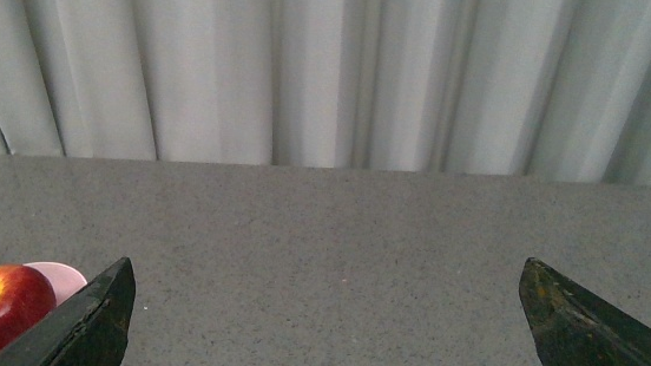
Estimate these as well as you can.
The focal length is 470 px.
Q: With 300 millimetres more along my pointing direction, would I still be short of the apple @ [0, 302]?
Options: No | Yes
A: No
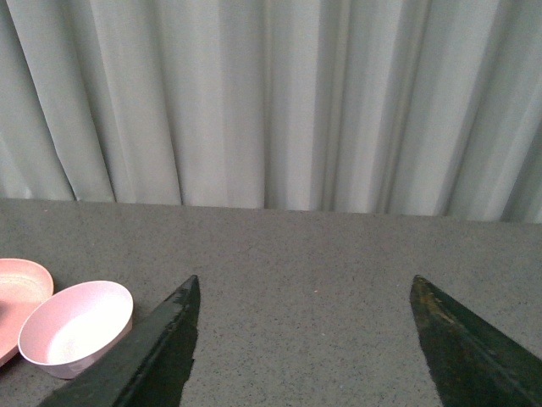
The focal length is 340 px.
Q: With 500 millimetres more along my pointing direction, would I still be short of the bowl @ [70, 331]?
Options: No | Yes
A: No
